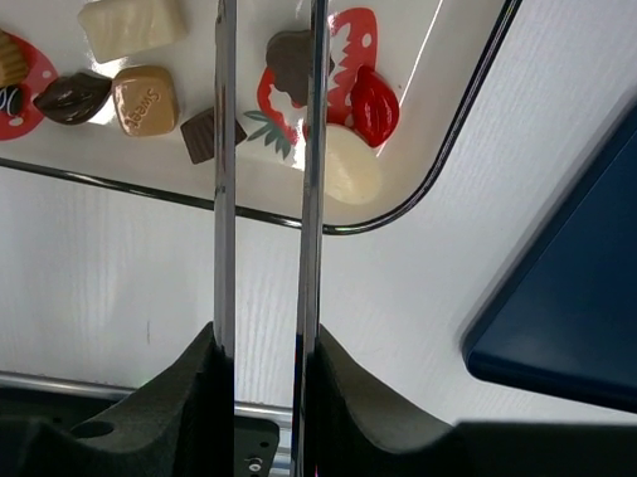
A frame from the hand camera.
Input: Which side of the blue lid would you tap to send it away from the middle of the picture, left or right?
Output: Left
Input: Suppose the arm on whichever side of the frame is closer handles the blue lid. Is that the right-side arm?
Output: Yes
